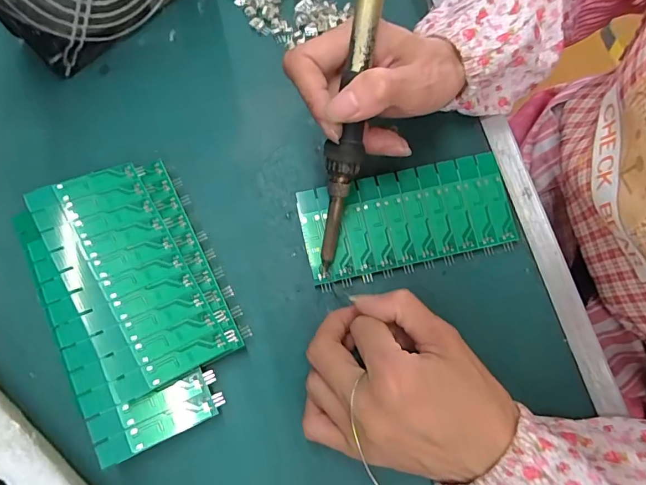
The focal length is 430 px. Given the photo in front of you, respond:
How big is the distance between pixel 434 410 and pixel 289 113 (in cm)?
23.0

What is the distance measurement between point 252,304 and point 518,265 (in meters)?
0.18

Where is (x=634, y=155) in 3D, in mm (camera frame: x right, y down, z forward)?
(183, -50, 248)

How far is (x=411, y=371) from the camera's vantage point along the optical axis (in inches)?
7.85

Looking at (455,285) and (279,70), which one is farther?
(279,70)

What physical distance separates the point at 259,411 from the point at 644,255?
250 mm

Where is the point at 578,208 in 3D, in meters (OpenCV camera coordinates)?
(0.194, -0.026, 0.322)

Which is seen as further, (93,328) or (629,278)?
(629,278)

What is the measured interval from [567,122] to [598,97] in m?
0.03

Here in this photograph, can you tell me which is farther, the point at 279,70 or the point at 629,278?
the point at 279,70

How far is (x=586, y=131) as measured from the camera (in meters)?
0.33

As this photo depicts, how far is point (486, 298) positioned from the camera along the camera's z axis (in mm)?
284

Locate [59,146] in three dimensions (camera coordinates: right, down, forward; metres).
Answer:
(-0.186, -0.067, 0.317)

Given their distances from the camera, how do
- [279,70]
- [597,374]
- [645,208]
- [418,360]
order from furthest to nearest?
[279,70], [597,374], [645,208], [418,360]

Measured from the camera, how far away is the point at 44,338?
0.28 m

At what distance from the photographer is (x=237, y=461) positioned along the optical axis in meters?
0.26

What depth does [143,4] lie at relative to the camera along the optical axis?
338 mm

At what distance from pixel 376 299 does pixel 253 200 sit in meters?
0.12

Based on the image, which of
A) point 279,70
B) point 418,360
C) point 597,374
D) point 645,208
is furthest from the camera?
point 279,70

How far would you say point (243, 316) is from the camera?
27.3 centimetres

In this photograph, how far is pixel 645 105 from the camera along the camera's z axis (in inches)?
9.30

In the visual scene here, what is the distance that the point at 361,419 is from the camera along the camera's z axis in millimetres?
204

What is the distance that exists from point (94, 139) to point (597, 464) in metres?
0.37
